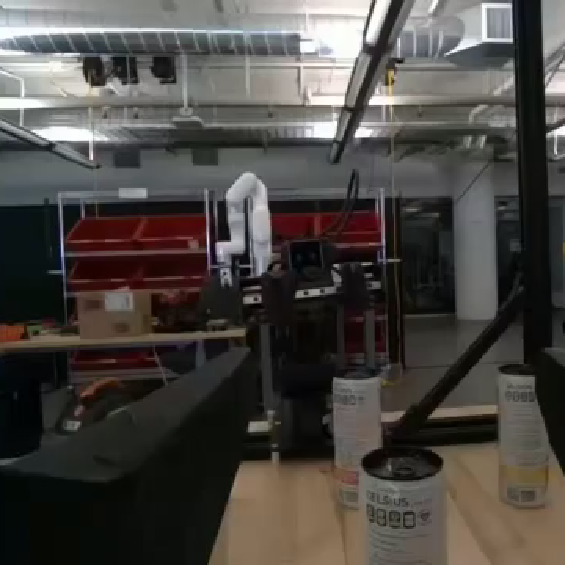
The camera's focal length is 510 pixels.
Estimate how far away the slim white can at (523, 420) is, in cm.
58.3
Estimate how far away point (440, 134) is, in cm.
520.2
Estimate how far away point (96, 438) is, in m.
0.065
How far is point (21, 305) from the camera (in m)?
4.118
